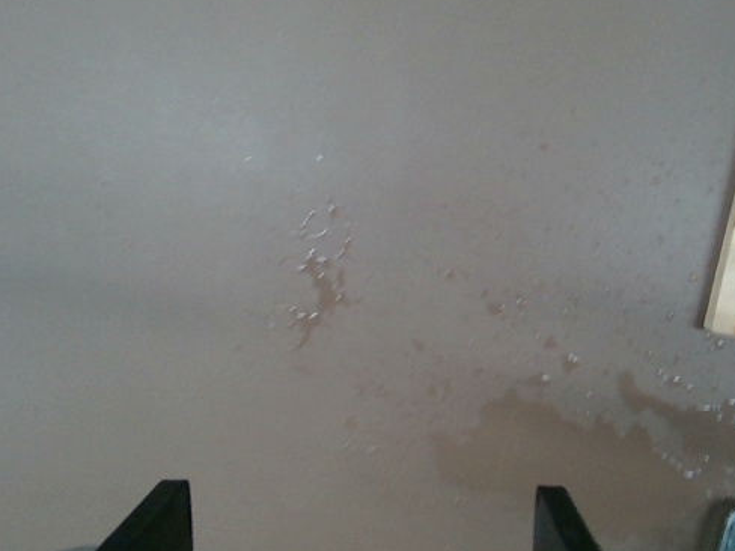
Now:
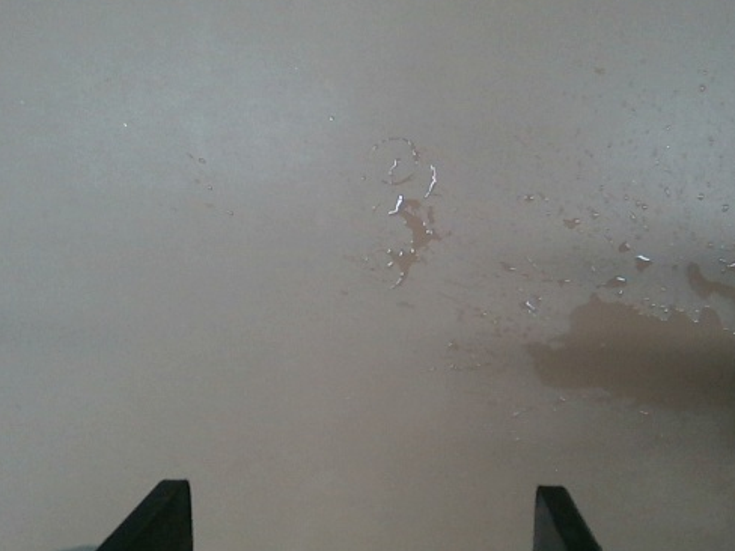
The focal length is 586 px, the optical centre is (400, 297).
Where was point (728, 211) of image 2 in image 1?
[672, 320]
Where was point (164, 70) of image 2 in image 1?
[79, 83]
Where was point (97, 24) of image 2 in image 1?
[14, 26]
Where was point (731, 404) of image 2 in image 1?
[653, 535]
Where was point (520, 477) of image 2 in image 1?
out of view
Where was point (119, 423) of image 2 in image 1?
out of view
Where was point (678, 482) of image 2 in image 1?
out of view
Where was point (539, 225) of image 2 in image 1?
[459, 305]
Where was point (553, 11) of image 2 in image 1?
[500, 76]
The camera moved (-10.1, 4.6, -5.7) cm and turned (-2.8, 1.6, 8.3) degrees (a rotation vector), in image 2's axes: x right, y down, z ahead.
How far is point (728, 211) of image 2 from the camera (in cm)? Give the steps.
Match in image 1: (672, 320)
Lens distortion: small
Corrected for the turn = (672, 320) rotated by (2.8, -1.6, -8.3) degrees = (651, 253)
Shift in x = 651 − 728 = -77 px
Pixels from centre = 651 − 400 = 251 px
Depth = (focal length × move right − pixels from centre × move ahead) / shift = (586 × (-10.1) − 251 × (-5.7)) / (-77) = (-5918.6 − (-1430.7)) / (-77) = -4487.9 / (-77) = 58.3 cm
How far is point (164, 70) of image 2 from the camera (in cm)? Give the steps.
Match in image 1: (79, 83)
Lens distortion: small
Corrected for the turn = (79, 83) rotated by (2.8, -1.6, -8.3) degrees = (21, 98)
Shift in x = 21 − 164 = -143 px
Pixels from centre = 21 − 400 = -379 px
Depth = (focal length × move right − pixels from centre × move ahead) / shift = (586 × (-10.1) − (-379) × (-5.7)) / (-143) = (-5918.6 − 2160.3) / (-143) = -8078.9 / (-143) = 56.5 cm
